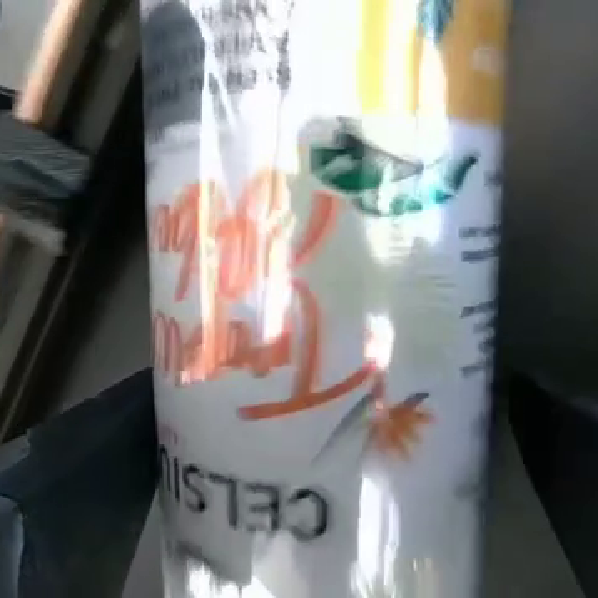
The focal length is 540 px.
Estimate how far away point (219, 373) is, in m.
0.072
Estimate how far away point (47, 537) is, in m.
0.064
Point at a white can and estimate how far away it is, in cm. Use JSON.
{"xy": [323, 263], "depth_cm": 6.8}
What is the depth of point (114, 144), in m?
0.121
